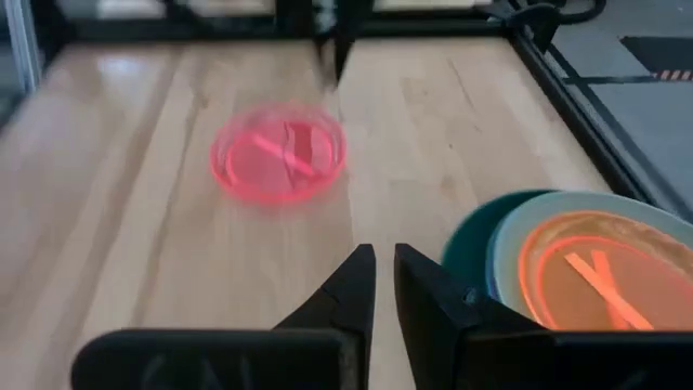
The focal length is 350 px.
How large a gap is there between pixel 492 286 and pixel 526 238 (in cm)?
6.2

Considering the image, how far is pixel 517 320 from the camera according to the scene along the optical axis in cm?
6.1

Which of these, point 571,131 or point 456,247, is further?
point 571,131

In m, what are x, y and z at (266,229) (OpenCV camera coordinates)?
(-0.082, 0.031, 0.354)

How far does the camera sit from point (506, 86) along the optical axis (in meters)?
0.512

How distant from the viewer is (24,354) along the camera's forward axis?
0.913 ft

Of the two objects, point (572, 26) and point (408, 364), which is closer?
point (408, 364)

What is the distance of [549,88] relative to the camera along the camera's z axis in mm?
494

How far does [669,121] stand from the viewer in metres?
1.850

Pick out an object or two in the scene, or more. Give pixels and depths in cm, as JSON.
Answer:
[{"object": "pink plate", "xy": [278, 153], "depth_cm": 41.8}]

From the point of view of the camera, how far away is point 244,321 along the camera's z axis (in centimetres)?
29.8

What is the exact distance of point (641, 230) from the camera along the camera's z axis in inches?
11.79

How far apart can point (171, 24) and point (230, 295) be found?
479 millimetres

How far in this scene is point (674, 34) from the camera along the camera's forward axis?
93.83 inches

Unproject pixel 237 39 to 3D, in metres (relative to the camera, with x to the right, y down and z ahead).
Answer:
(-0.178, -0.256, 0.563)

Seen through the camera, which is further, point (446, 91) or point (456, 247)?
point (446, 91)

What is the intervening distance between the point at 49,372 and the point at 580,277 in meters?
0.428

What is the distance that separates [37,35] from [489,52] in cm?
68.4
